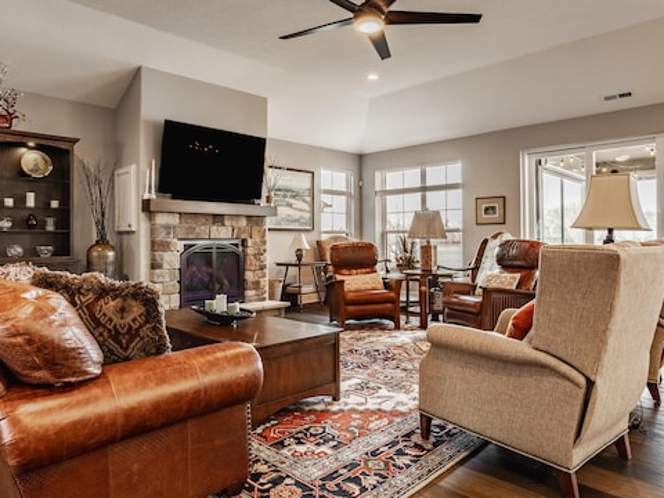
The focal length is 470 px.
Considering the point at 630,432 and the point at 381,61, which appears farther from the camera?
the point at 381,61

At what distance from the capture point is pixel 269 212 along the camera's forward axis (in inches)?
242

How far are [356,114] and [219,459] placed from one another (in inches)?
249

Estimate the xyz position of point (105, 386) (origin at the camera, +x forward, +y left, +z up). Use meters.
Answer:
(1.42, 0.69, -0.42)

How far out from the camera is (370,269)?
229 inches

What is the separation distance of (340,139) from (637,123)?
4092 millimetres

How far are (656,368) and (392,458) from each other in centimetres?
182

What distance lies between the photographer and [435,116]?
6983 millimetres

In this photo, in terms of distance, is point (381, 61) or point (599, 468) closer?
point (599, 468)

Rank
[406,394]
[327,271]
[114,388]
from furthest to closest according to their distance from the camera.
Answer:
[327,271] → [406,394] → [114,388]

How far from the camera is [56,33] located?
14.2 ft

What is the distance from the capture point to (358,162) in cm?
868

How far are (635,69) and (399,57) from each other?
2.52 metres

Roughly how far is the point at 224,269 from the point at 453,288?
2722 mm

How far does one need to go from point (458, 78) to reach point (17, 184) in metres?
5.35

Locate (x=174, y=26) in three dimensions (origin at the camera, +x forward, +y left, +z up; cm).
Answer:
(456, 153, 217)

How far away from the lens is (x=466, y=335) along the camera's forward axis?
6.97 ft

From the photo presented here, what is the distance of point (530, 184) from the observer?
22.1 ft

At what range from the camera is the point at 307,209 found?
25.4 ft

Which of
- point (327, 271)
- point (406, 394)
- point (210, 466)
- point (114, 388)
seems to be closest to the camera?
point (114, 388)

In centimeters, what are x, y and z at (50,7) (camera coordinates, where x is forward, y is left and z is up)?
(412, 250, 214)

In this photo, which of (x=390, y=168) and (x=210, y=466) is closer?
(x=210, y=466)

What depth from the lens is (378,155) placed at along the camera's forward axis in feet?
27.7
